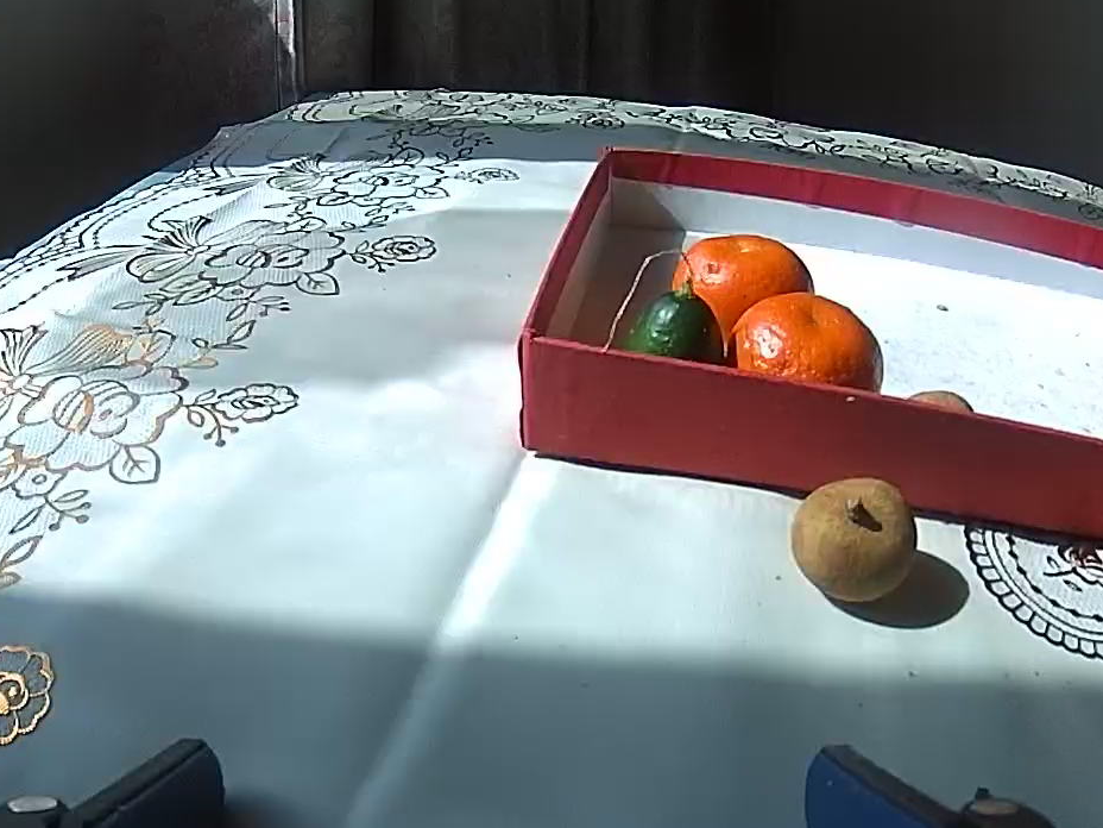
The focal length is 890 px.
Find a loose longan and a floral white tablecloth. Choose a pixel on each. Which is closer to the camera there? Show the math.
Loose longan: pixel (856, 539), depth ≈ 17.8 cm
Floral white tablecloth: pixel (65, 406), depth ≈ 25.5 cm
Comparison: 17.8 < 25.5
Answer: loose longan
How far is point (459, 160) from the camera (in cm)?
45.1
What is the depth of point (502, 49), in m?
0.74
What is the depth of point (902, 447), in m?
0.20
